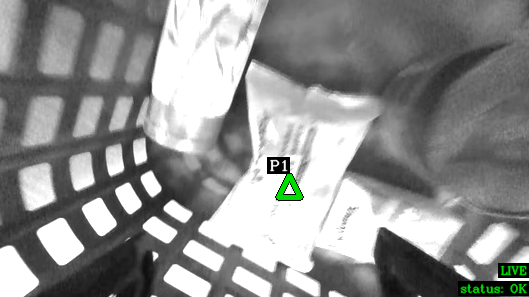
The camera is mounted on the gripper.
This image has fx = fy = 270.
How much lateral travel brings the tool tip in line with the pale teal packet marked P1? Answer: Right 1.5 cm
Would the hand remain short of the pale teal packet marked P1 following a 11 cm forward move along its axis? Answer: Nope
